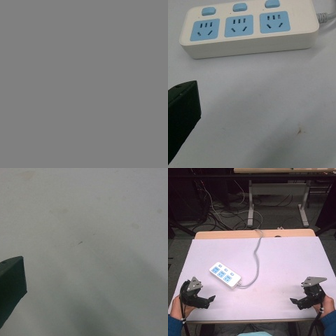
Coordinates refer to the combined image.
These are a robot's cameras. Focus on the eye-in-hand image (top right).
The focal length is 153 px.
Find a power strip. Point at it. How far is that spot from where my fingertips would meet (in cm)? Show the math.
Where the fingertips would meet: at (276, 86), depth: about 11.2 cm
Power strip: at (250, 29), depth: about 17.5 cm
Ahead = object depth - fingertip depth = 17.5 - 11.2 = 6.3 cm
Right of the fingertips: about -2.3 cm
Down from the fingertips: about -6.5 cm
Straight-line distance = sqrt(ahead^2 + right^2 + down^2) = sqrt(6.3^2 + (-2.3)^2 + (-6.5)^2) = 9.3 cm
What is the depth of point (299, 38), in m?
0.17
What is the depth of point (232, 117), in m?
0.16
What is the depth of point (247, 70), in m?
0.19
